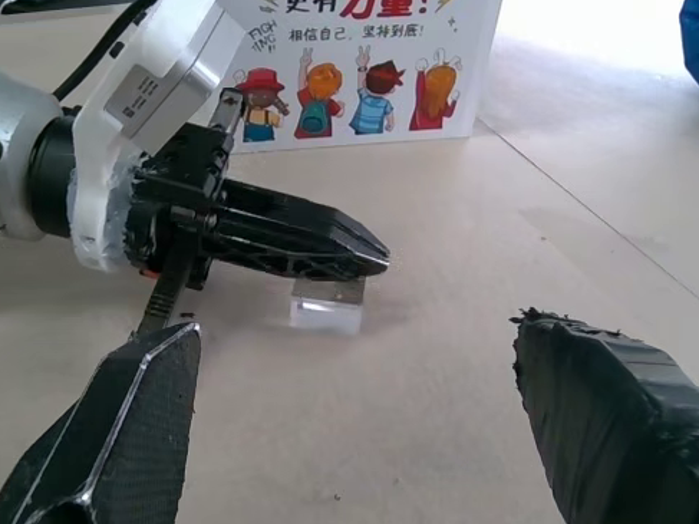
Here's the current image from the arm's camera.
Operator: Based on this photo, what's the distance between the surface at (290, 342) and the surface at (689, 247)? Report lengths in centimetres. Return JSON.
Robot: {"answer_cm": 22.0}
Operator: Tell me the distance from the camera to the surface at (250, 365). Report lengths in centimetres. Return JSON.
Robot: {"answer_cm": 21.4}
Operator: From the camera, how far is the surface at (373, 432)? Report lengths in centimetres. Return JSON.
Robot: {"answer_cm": 20.0}
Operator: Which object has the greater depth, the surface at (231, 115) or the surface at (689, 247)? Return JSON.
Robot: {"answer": "surface at (689, 247)"}
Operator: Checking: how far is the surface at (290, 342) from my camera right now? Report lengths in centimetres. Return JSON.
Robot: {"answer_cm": 22.5}
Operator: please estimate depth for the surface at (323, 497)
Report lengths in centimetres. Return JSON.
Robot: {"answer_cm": 17.8}
